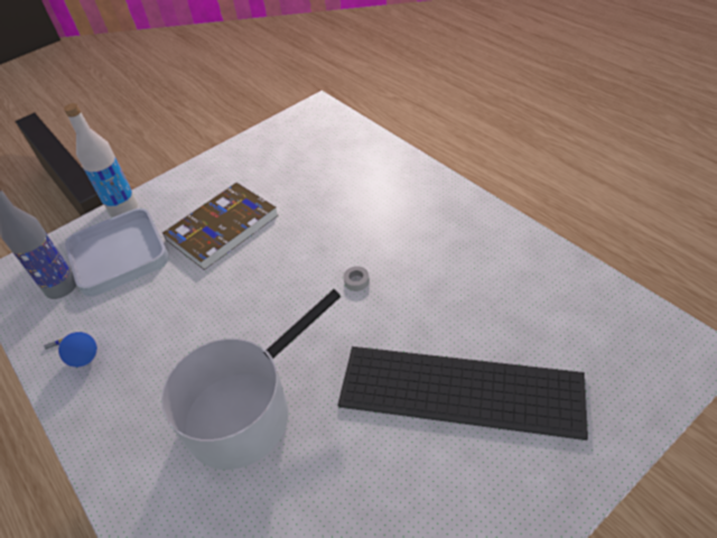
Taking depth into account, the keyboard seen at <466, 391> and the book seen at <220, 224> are 0.71 meters apart.
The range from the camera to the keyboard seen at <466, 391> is 1.08 meters.
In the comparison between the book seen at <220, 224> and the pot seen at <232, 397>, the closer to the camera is the pot.
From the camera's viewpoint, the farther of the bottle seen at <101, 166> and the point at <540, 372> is the bottle seen at <101, 166>.
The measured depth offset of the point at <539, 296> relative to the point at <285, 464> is 0.19 meters.
